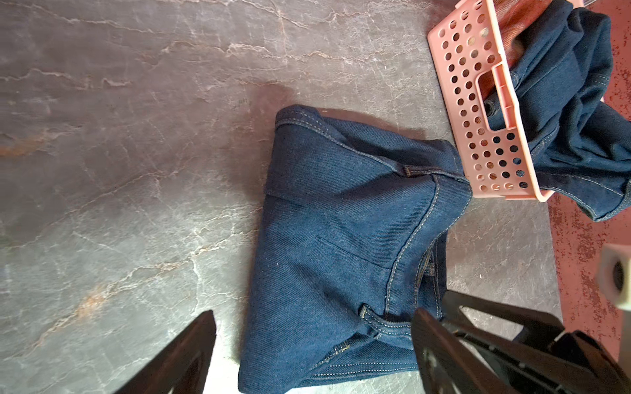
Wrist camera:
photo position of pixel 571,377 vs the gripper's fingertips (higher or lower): lower
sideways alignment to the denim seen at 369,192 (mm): 46 to the right
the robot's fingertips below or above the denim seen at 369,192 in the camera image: below
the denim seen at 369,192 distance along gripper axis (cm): 9
